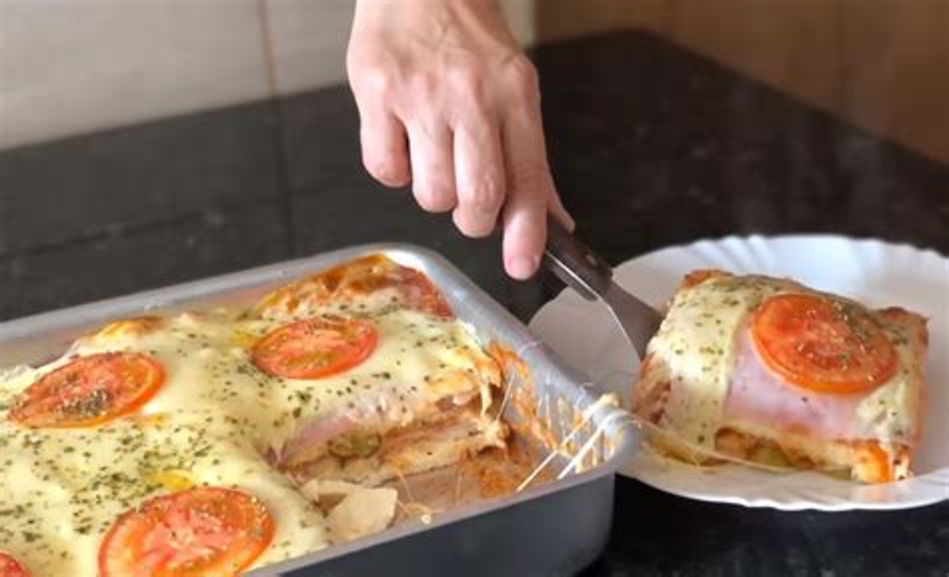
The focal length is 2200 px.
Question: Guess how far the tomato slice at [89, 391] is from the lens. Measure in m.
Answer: Around 0.801 metres

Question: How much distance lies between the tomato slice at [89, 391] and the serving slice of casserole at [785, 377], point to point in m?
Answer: Around 0.252 metres

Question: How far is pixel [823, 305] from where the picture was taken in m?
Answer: Around 0.811 metres

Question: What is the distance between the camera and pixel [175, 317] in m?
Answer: Around 0.847 metres

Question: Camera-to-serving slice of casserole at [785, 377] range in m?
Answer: Around 0.785 metres

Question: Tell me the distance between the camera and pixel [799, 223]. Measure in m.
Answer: Around 1.009 metres

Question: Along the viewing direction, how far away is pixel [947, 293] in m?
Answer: Around 0.887 metres

